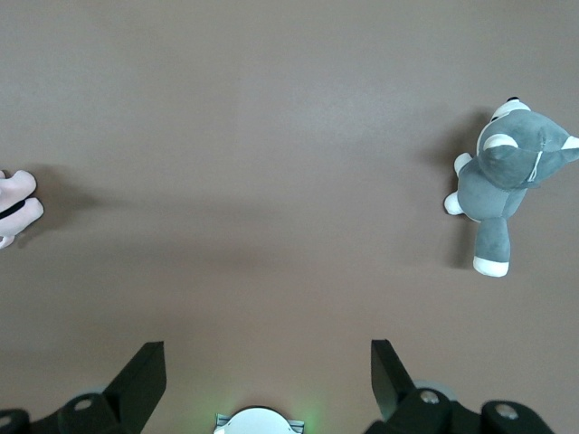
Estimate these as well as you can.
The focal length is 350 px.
Question: Tell me the distance from the viewpoint to the spot at <443, 272>.
Answer: 671 mm.

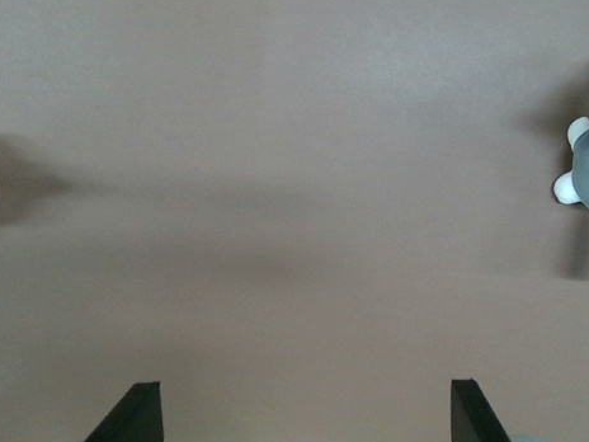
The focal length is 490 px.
Question: Tell me the distance from the viewpoint to the spot at <123, 358>.
Answer: 724 mm.

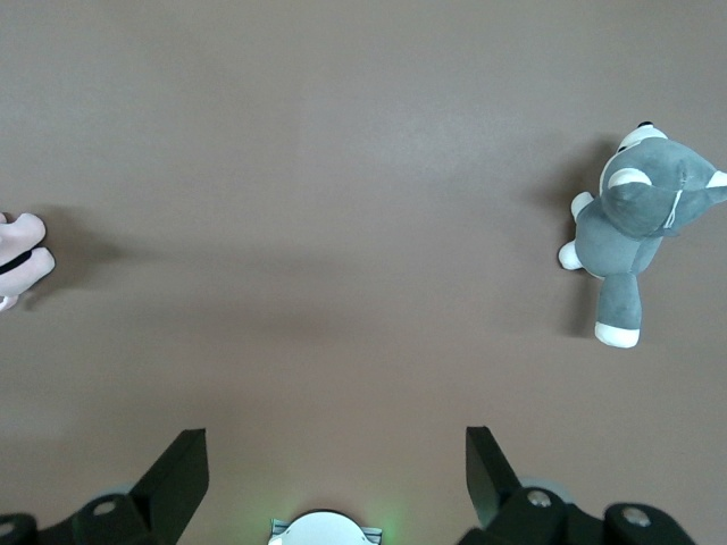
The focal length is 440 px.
Question: Tell me the distance from the viewpoint to the spot at <241, 371>.
Answer: 682 mm.

